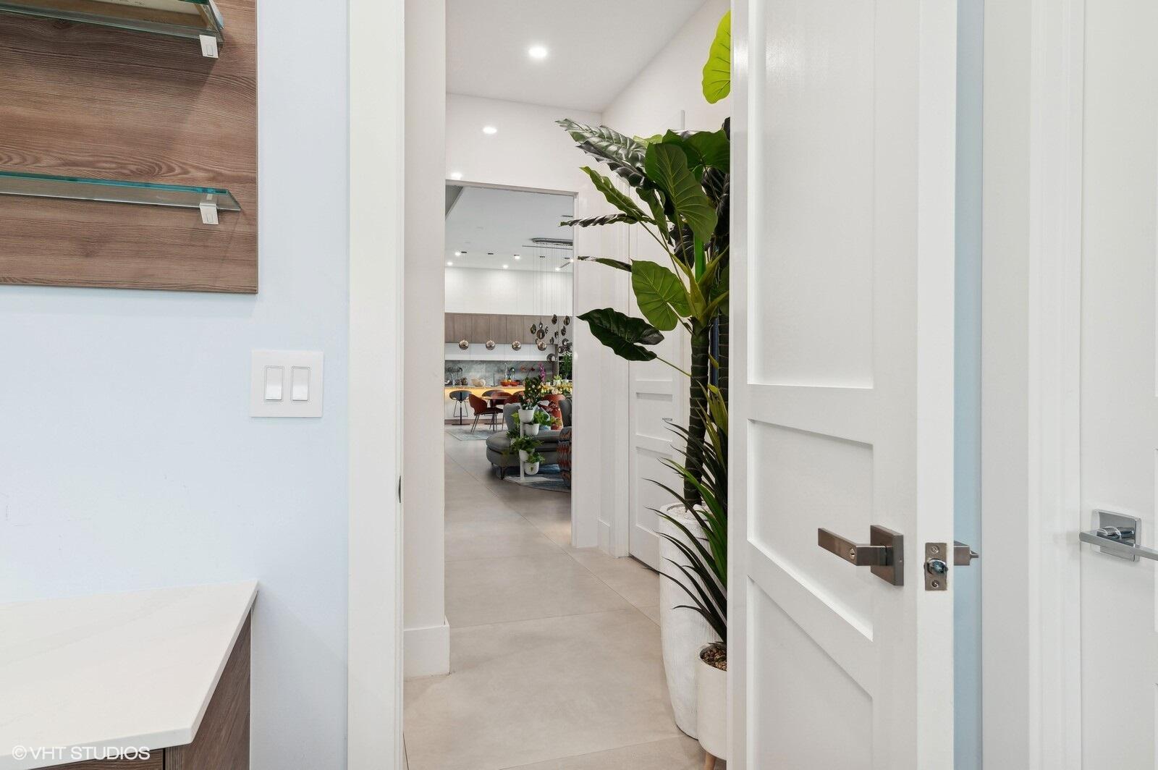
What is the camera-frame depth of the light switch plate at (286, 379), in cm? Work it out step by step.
Opposite edges: (251, 385), (322, 385)
Real size parallel to the image plane ~ 13.3 cm
Size in pixels = 322 - 251 = 71 px
Focal length ~ 670 px
Depth = focal length * real size / size in pixels = 670 * 13.3 / 71 = 125.5 cm
